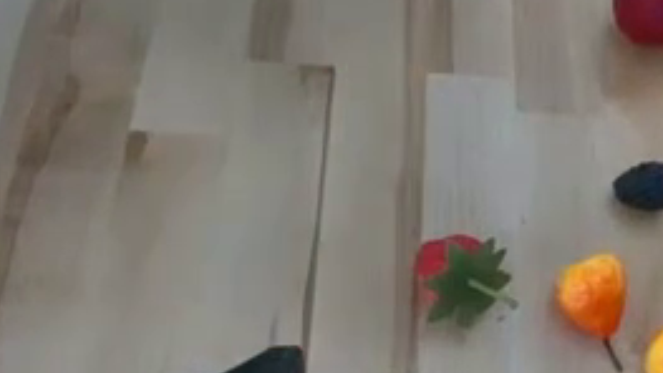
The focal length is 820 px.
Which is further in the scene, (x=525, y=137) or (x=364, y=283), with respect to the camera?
(x=525, y=137)

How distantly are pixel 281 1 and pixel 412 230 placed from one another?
0.145 metres

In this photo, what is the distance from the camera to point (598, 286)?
1.012ft

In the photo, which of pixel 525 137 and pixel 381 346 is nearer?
pixel 381 346

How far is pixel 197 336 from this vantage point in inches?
13.17

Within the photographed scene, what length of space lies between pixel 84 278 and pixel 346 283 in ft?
0.341

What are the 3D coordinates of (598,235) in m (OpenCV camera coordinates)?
(0.118, 0.022, 0.349)

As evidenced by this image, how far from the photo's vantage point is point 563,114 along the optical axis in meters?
0.384

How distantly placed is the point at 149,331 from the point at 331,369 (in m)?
0.073

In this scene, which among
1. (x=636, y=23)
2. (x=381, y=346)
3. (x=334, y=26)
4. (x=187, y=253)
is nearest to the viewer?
(x=381, y=346)

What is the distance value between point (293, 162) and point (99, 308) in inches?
3.95

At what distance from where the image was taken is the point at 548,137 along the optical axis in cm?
37.8

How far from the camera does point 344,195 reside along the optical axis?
0.366 metres

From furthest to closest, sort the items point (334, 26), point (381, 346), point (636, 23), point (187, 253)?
point (334, 26)
point (636, 23)
point (187, 253)
point (381, 346)

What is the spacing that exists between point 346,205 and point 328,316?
0.053 metres

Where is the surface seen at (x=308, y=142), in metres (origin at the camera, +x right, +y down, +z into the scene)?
(-0.009, -0.020, 0.382)

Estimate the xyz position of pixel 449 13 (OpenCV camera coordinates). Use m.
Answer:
(0.061, -0.088, 0.420)

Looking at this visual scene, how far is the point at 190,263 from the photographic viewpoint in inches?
13.85

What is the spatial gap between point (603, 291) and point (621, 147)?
0.308 ft

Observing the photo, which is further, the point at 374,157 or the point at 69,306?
the point at 374,157

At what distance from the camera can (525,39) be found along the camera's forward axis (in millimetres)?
410

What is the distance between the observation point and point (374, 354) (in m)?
0.326

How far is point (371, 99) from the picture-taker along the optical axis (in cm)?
39.3
